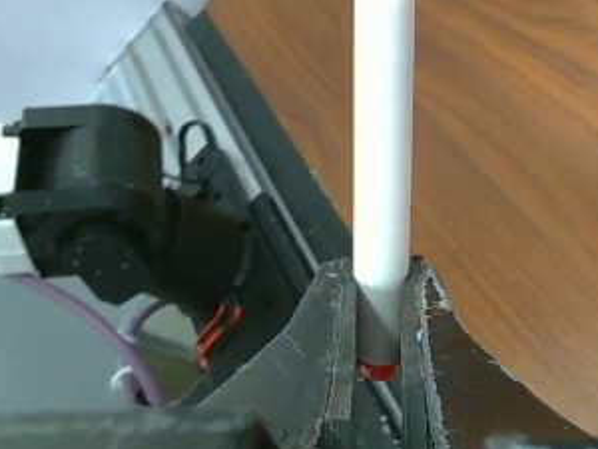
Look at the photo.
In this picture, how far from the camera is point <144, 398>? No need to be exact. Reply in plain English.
That's 514 mm.
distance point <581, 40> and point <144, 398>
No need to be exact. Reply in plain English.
~340 mm
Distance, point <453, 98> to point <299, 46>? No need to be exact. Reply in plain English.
Best guess: 154 mm.
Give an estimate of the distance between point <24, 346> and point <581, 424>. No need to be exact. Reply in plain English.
I'd say 452 mm.
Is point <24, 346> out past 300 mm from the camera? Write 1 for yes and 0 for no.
1
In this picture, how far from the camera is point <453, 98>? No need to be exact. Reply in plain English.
It's 435 mm away.
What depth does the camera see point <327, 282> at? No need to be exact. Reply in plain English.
It's about 130 mm away.
